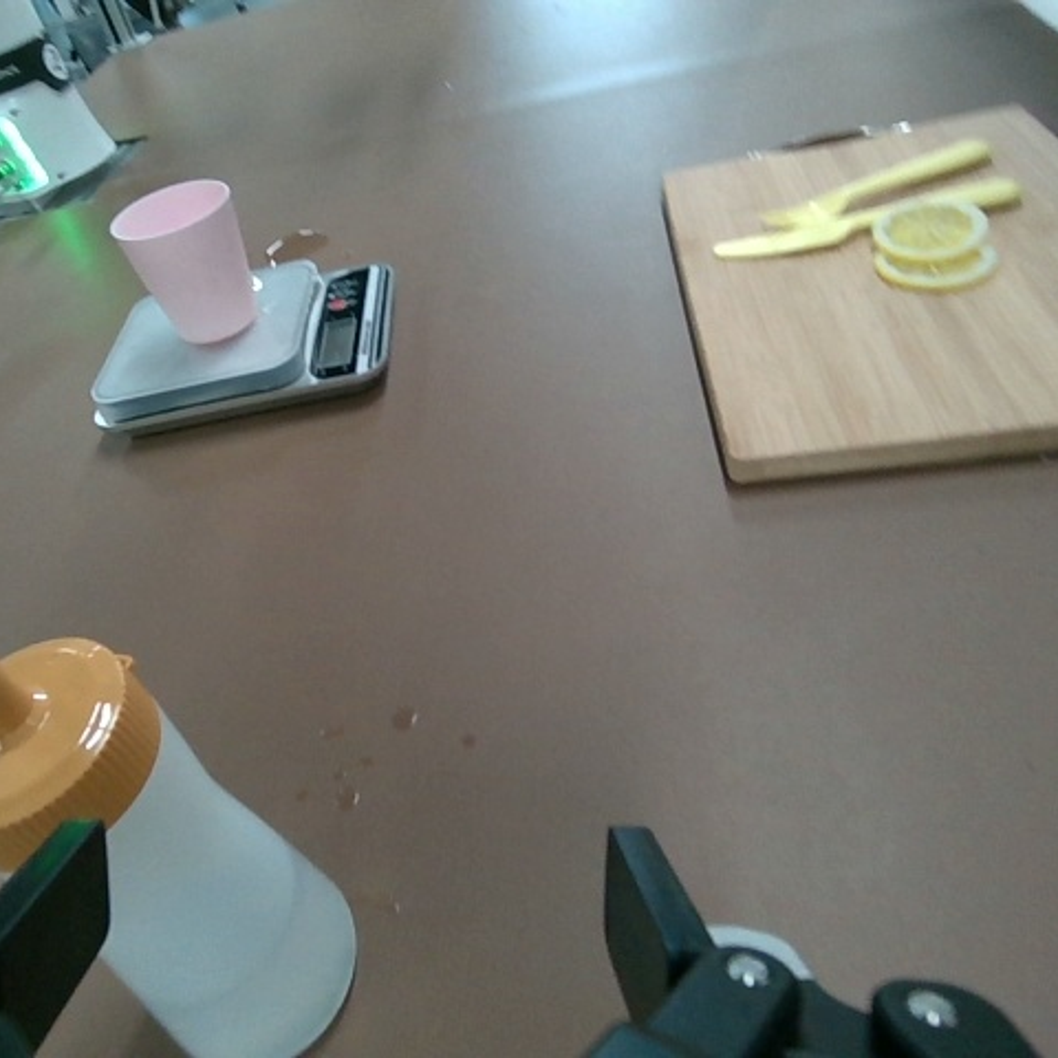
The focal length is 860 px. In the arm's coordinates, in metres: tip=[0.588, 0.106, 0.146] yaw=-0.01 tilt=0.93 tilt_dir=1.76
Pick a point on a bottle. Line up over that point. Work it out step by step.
Bottle: pixel (208, 882)
Spot straight below the gripper: (509, 1048)
Gap right in the image: about -0.062 m
Gap up in the image: about 0.021 m
Image right, in the arm's axes = (cos(yaw), sin(yaw)) = (cos(-0.01), sin(-0.01)) = (1.000, -0.010)
Image up, in the arm's axes = (-sin(yaw), cos(yaw)) = (0.010, 1.000)
Move = gap right * image right + gap up * image up = -0.062 * (1.000, -0.010) + 0.021 * (0.010, 1.000) = (-0.062, 0.022) m
Goal = tip + move = (0.588, 0.106) + (-0.062, 0.022) = (0.526, 0.128) m
Distance to move = sqrt((-0.062)^2 + 0.022^2) = 0.066 m
Lined up to begin with (within 0.02 m)? 0.066 >= 0.02, so no
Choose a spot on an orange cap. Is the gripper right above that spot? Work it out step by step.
Orange cap: pixel (20, 750)
Spot straight below the gripper: (509, 1048)
Gap right in the image: about -0.078 m
Gap up in the image: about 0.027 m
Image right, in the arm's axes = (cos(yaw), sin(yaw)) = (cos(-0.01), sin(-0.01)) = (1.000, -0.010)
Image up, in the arm's axes = (-sin(yaw), cos(yaw)) = (0.010, 1.000)
Move = gap right * image right + gap up * image up = -0.078 * (1.000, -0.010) + 0.027 * (0.010, 1.000) = (-0.078, 0.028) m
Goal = tip + move = (0.588, 0.106) + (-0.078, 0.028) = (0.510, 0.134) m
Distance to move = sqrt((-0.078)^2 + 0.028^2) = 0.083 m
Lined up (within 0.02 m)? 0.083 >= 0.02, so no
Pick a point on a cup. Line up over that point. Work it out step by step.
Cup: pixel (190, 258)
Spot straight below the gripper: (509, 1048)
Gap right in the image: about -0.142 m
Gap up in the image: about 0.408 m
Image right, in the arm's axes = (cos(yaw), sin(yaw)) = (cos(-0.01), sin(-0.01)) = (1.000, -0.010)
Image up, in the arm's axes = (-sin(yaw), cos(yaw)) = (0.010, 1.000)
Move = gap right * image right + gap up * image up = -0.142 * (1.000, -0.010) + 0.408 * (0.010, 1.000) = (-0.138, 0.409) m
Goal = tip + move = (0.588, 0.106) + (-0.138, 0.409) = (0.450, 0.515) m
Distance to move = sqrt((-0.138)^2 + 0.409^2) = 0.432 m
Lined up to begin with (within 0.02 m)? 0.432 >= 0.02, so no
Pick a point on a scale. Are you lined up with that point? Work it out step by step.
Scale: pixel (230, 378)
Spot straight below the gripper: (509, 1048)
Gap right in the image: about -0.140 m
Gap up in the image: about 0.375 m
Image right, in the arm's axes = (cos(yaw), sin(yaw)) = (cos(-0.01), sin(-0.01)) = (1.000, -0.010)
Image up, in the arm's axes = (-sin(yaw), cos(yaw)) = (0.010, 1.000)
Move = gap right * image right + gap up * image up = -0.140 * (1.000, -0.010) + 0.375 * (0.010, 1.000) = (-0.136, 0.376) m
Goal = tip + move = (0.588, 0.106) + (-0.136, 0.376) = (0.452, 0.482) m
Distance to move = sqrt((-0.136)^2 + 0.376^2) = 0.400 m
Lined up (within 0.02 m)? 0.400 >= 0.02, so no
